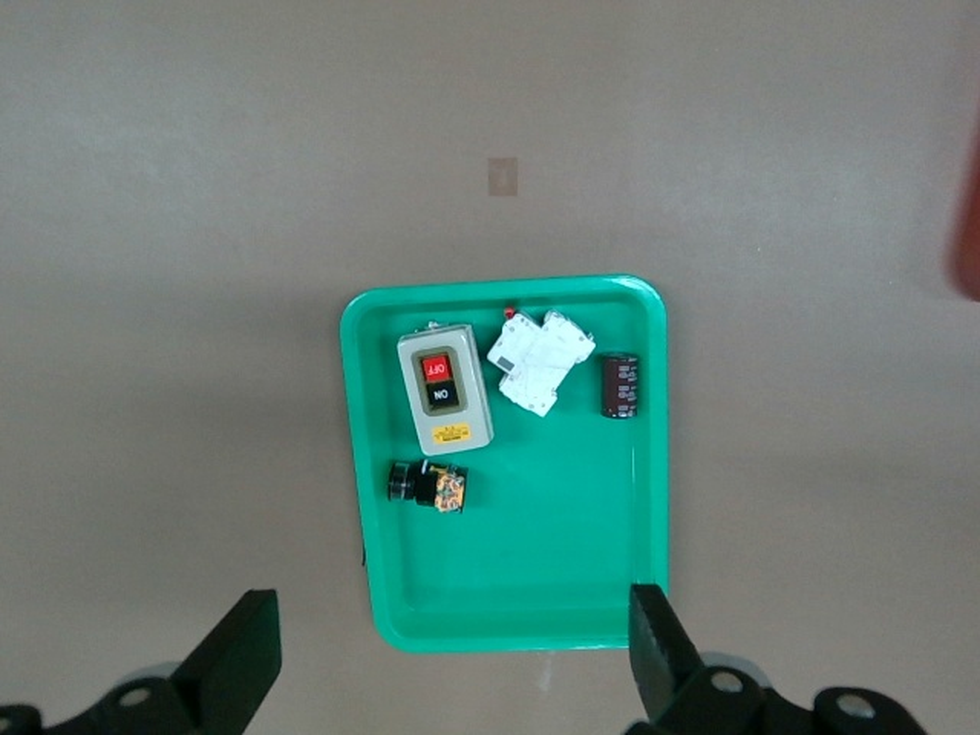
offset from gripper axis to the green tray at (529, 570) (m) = 0.04 right and 0.15 down
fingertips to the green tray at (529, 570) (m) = 0.41
